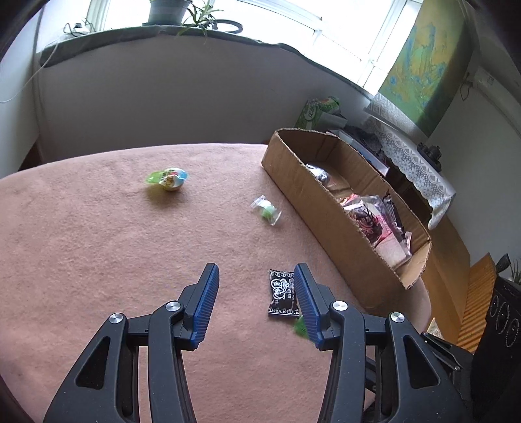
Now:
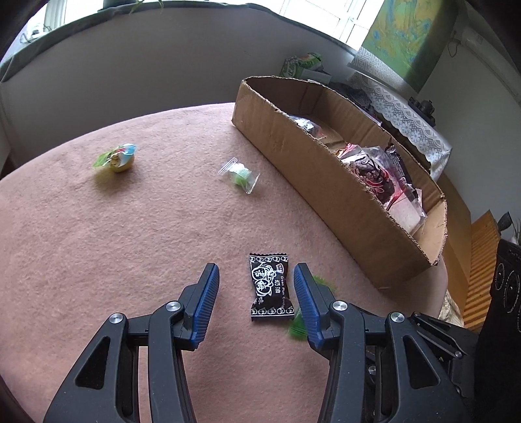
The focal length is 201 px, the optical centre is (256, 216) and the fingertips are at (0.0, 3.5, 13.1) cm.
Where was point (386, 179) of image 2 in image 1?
[376, 223]
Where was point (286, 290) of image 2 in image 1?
[294, 296]
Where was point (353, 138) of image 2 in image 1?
[358, 185]
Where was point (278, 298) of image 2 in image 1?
[289, 302]
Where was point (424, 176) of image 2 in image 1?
[415, 222]
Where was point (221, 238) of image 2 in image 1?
[250, 255]
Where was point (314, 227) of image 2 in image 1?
[318, 256]
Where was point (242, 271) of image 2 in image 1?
[263, 281]
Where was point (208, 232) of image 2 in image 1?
[240, 250]
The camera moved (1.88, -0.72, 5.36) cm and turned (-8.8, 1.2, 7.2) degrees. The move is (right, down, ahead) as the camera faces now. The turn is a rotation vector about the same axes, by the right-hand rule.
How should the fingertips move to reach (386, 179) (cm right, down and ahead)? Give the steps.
Same point in image 1: (376, 223)
Lens distortion: too large to triangulate
Depth ≈ 12.9 cm
Right of the camera ≈ 10.0 cm
Down from the camera ≈ -2.9 cm
Offset = (right, down, depth) − fingertips = (10.0, -2.9, 12.9) − (0.0, 3.5, 13.1) = (10.0, -6.4, -0.2) cm
Is that point where the fingertips would close? no
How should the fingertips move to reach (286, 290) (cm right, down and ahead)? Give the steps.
Same point in image 1: (294, 296)
Lens distortion: too large to triangulate
Depth ≈ 12.7 cm
Right of the camera ≈ 2.0 cm
Down from the camera ≈ 4.9 cm
Offset = (right, down, depth) − fingertips = (2.0, 4.9, 12.7) − (0.0, 3.5, 13.1) = (2.0, 1.4, -0.4) cm
Is that point where the fingertips would close? maybe
